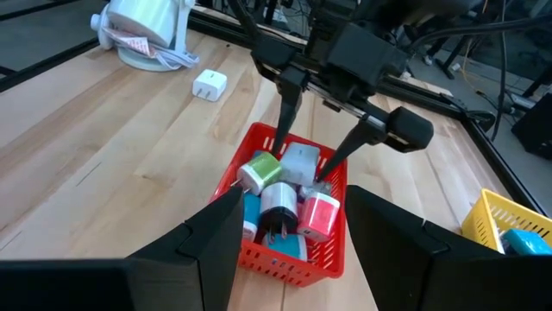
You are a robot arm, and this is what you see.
the pink-and-white power adapter at (321, 206) overall length: 40 mm
the pink-and-white power adapter at (321, 206) span across: 29 mm
the white plug at (210, 83) aperture needed: 44 mm
the red tray at (263, 260) camera range: 219 mm
farther item, the white plug at (210, 83) vs the pink-and-white power adapter at (321, 206): the white plug
